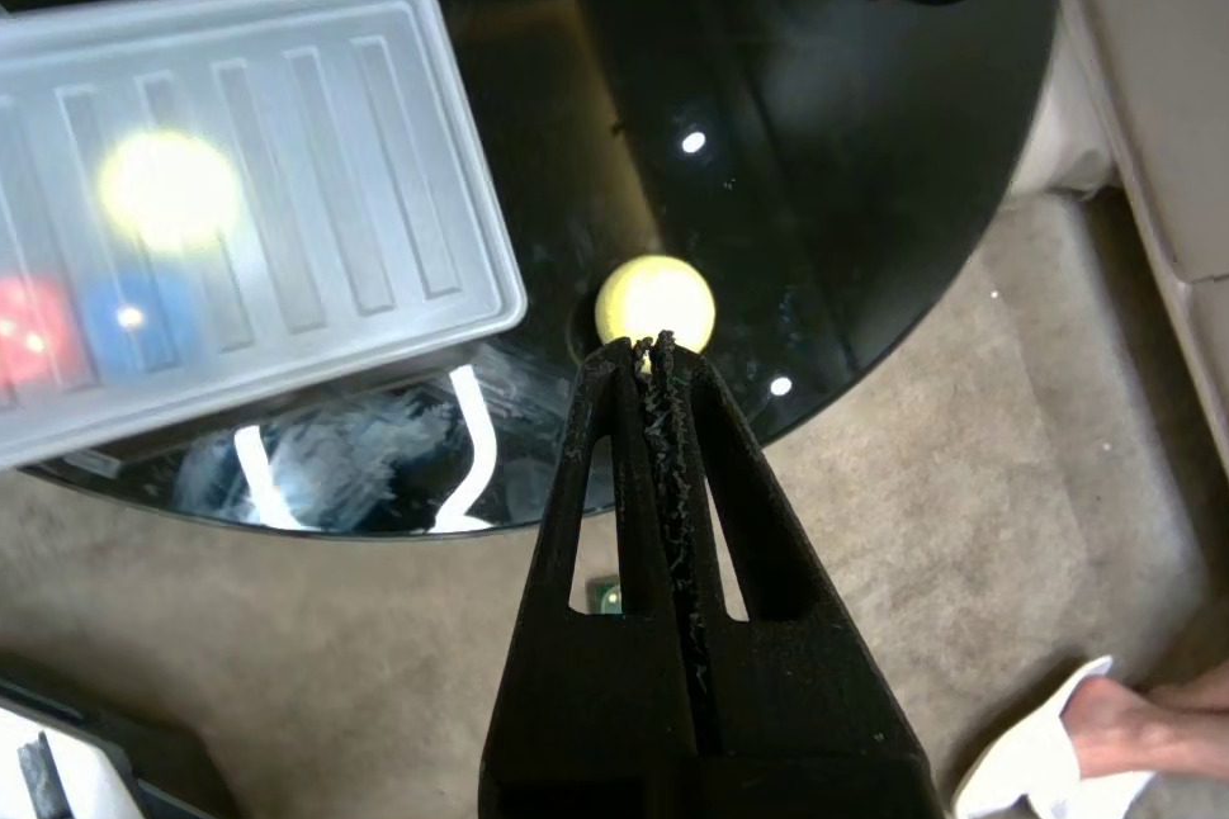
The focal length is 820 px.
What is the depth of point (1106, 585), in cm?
111.5
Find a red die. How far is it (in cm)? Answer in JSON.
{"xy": [5, 327], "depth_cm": 34.3}
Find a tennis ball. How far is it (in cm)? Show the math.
Pixel: (168, 188)
Edge pixels: (169, 129), (169, 252)
Size in pixels = 252 - 129 = 123 px
Actual size ≈ 5.6 cm
Depth = focal length * actual size / size in pixels = 820 * 5.6 / 123 = 37.3 cm
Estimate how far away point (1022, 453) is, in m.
1.086
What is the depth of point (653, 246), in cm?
49.2
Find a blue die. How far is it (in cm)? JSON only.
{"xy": [140, 318], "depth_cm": 35.8}
